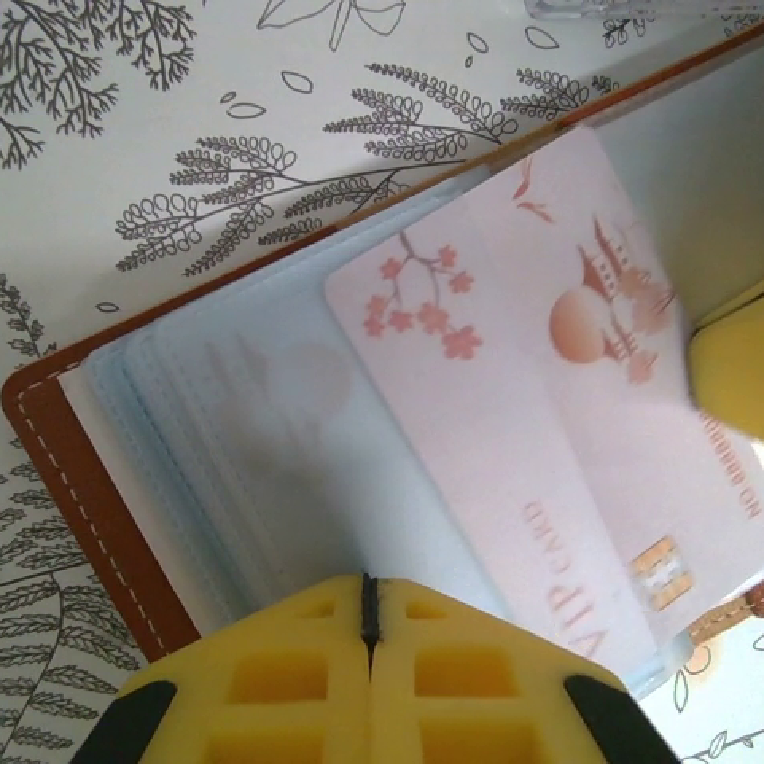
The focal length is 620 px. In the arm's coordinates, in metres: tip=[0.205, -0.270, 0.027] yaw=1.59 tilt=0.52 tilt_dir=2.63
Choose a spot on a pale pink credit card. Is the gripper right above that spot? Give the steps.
Pale pink credit card: pixel (516, 330)
Spot straight below the gripper: (344, 578)
Gap right in the image ≈ 0.026 m
Gap up in the image ≈ 0.043 m
Image right, in the arm's axes = (cos(yaw), sin(yaw)) = (cos(1.59), sin(1.59)) = (-0.019, 1.000)
Image up, in the arm's axes = (-sin(yaw), cos(yaw)) = (-1.000, -0.019)
Move = gap right · image right + gap up · image up = 0.026 · (-0.019, 1.000) + 0.043 · (-1.000, -0.019) = (-0.043, 0.025) m
New position = tip + move = (0.205, -0.270) + (-0.043, 0.025) = (0.162, -0.245) m
Distance to move = √((-0.043)² + 0.025²) = 0.050 m
Lined up (within 0.02 m)? 0.050 ≥ 0.02, so no
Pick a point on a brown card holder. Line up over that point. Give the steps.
Brown card holder: pixel (35, 405)
Spot straight below the gripper: (344, 578)
Gap right in the image ≈ -0.047 m
Gap up in the image ≈ 0.032 m
Image right, in the arm's axes = (cos(yaw), sin(yaw)) = (cos(1.59), sin(1.59)) = (-0.019, 1.000)
Image up, in the arm's axes = (-sin(yaw), cos(yaw)) = (-1.000, -0.019)
Move = gap right · image right + gap up · image up = -0.047 · (-0.019, 1.000) + 0.032 · (-1.000, -0.019) = (-0.031, -0.048) m
New position = tip + move = (0.205, -0.270) + (-0.031, -0.048) = (0.174, -0.318) m
Distance to move = √((-0.031)² + (-0.048)²) = 0.057 m
Lined up to begin with (within 0.02 m)? 0.057 ≥ 0.02, so no
